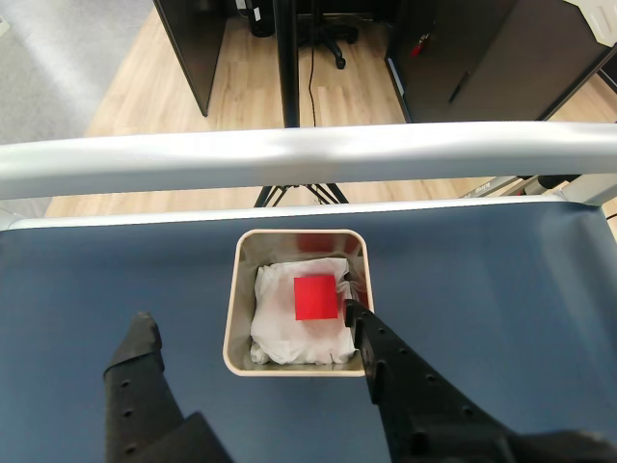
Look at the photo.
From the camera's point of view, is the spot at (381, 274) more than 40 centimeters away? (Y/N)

N

